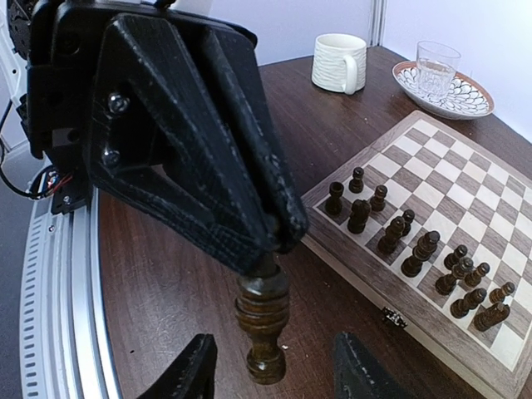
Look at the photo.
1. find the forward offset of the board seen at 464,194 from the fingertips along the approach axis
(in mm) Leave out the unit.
187
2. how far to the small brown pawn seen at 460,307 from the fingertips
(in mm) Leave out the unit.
181
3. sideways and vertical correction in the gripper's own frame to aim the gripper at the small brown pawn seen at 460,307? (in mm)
right 153, down 67
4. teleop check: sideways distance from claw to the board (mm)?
right 220
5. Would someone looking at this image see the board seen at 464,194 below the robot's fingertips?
no
